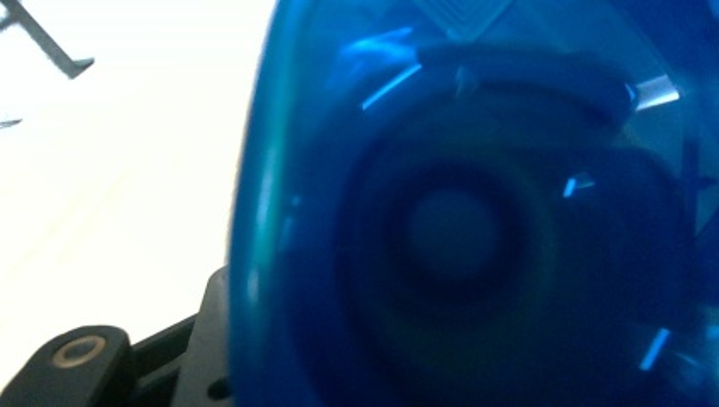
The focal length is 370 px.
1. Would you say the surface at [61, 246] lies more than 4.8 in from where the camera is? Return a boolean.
true
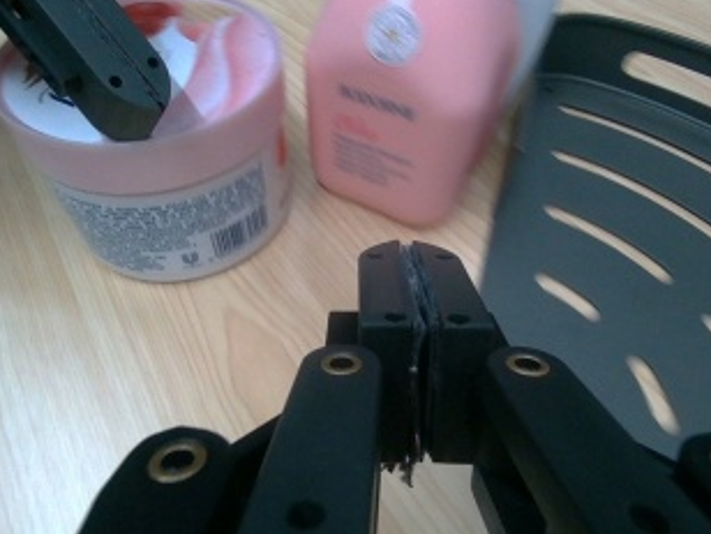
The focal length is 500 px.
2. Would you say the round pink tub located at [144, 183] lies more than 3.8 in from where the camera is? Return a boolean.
true
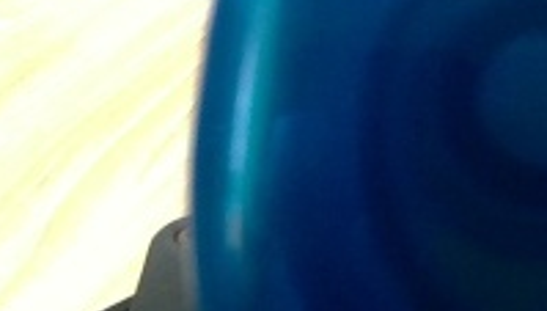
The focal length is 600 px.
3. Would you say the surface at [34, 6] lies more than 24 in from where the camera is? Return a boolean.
false
